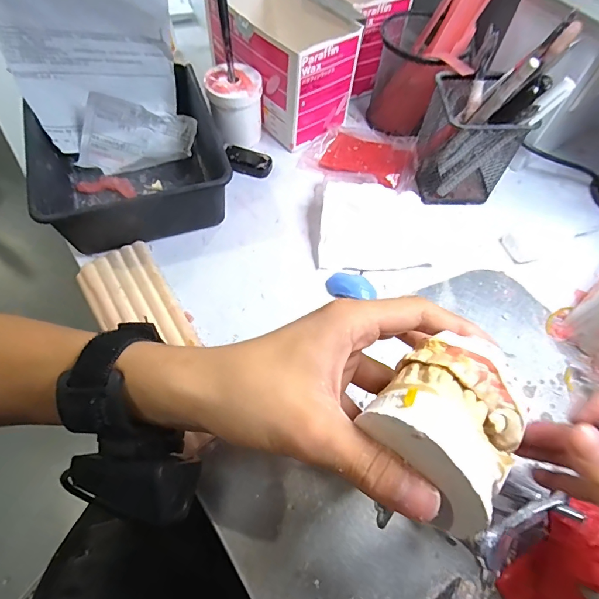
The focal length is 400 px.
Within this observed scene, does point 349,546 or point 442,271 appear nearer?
point 349,546

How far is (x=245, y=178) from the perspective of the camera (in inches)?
16.45

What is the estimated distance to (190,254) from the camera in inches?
14.59

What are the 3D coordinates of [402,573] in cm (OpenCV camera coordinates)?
(6.6, 17.6, 25.6)

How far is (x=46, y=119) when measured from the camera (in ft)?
1.259

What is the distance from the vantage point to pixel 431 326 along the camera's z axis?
0.201 meters

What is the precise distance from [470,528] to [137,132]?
429 mm

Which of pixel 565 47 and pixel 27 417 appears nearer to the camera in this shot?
pixel 27 417

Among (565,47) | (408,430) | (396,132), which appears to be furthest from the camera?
(396,132)

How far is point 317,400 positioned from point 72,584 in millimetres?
443

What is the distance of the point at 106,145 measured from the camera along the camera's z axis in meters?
0.404

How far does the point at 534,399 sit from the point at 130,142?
0.444 m

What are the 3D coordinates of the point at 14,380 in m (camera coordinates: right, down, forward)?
(-0.145, 0.041, 0.204)

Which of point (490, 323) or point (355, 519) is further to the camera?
point (490, 323)

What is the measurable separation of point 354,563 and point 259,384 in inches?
6.57

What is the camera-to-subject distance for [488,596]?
0.251m

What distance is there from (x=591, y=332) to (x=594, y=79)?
0.234m

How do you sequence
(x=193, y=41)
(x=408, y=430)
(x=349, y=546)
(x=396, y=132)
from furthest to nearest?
(x=193, y=41) > (x=396, y=132) > (x=349, y=546) > (x=408, y=430)

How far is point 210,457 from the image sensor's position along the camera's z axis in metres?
0.284

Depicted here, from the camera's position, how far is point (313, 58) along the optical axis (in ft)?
1.188

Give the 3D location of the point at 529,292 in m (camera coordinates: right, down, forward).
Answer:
(0.214, -0.007, 0.371)

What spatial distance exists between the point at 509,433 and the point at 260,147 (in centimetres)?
37.2

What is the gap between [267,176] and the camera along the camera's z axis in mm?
424
